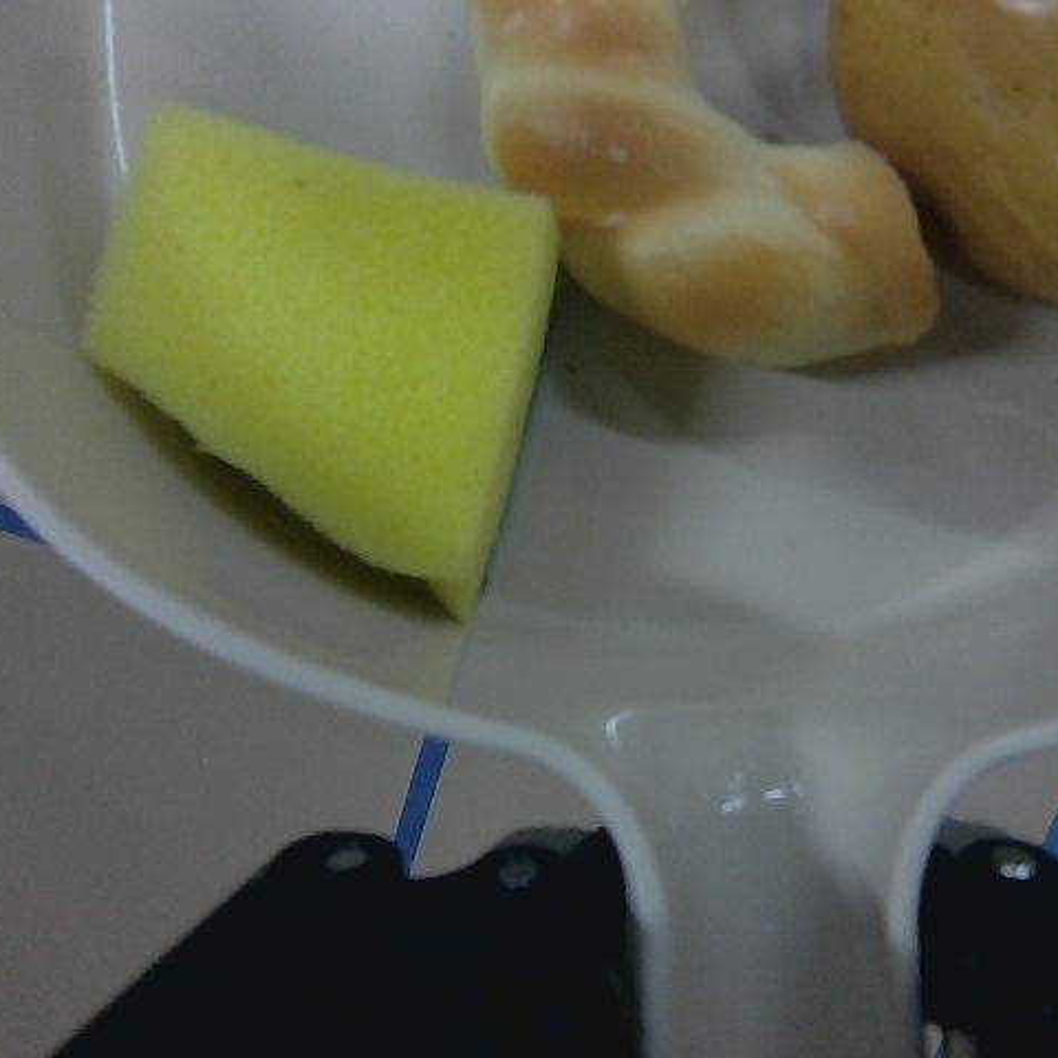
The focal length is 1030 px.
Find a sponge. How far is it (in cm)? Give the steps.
Position in the image: (333, 314)
Edge pixels: (92, 303), (525, 415)
Apparent span = √((525 - 92)² + (415 - 303)²) = 447 px
True span ≈ 6.1 cm
Distance = focal length · true span / apparent span = 1030 · 6.1 / 447 = 14.1 cm
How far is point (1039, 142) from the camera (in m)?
0.154
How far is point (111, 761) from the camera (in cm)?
33.6
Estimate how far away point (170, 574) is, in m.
0.127
